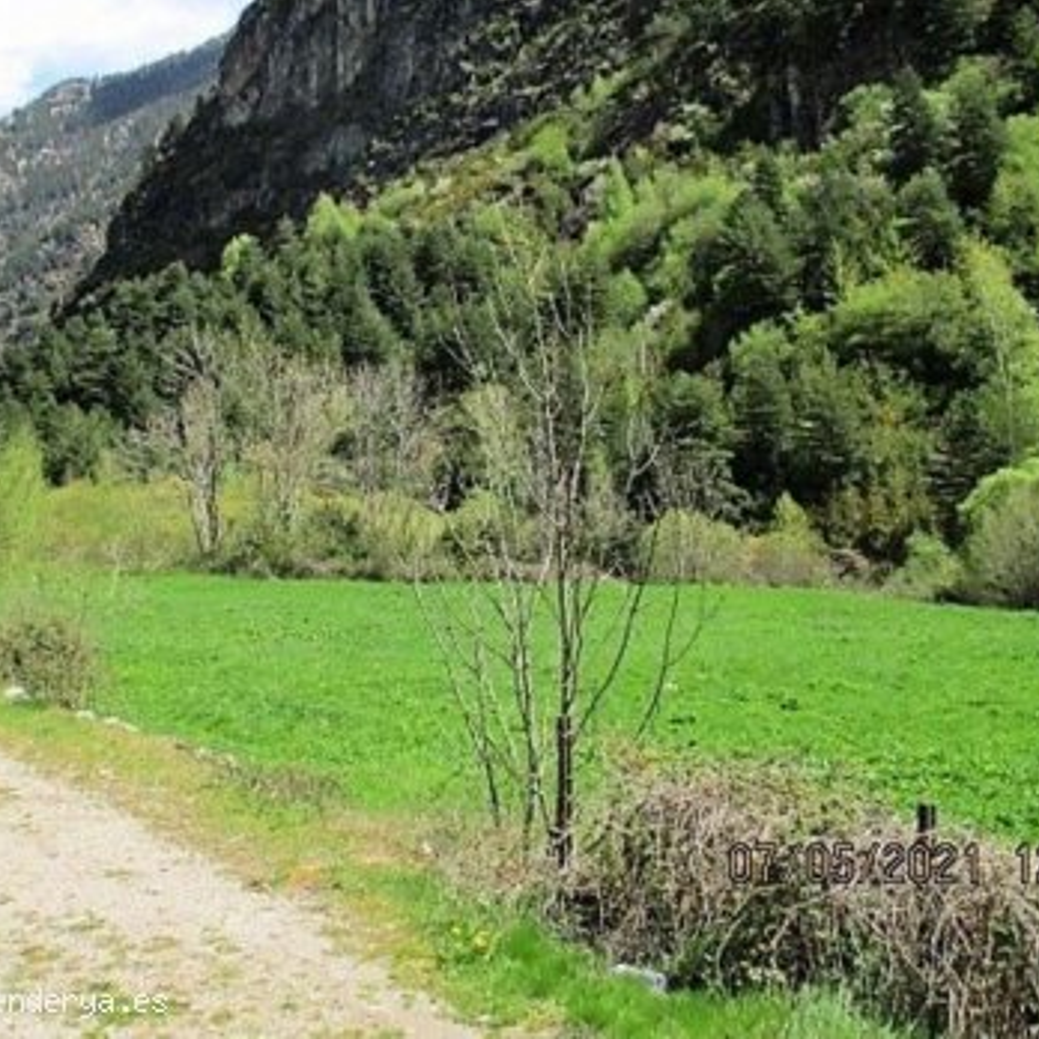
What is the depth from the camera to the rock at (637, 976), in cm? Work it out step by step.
Opposite edges: (612, 965), (669, 988)
Real span across the view ≈ 38.9 cm
Span in the image = √((669 − 612)² + (988 − 965)²) = 61 px
Focal length ≈ 1390 px
Distance from the camera = focal length × real span ÷ span in the image = 1390 × 38.9 ÷ 61 = 886.4 cm
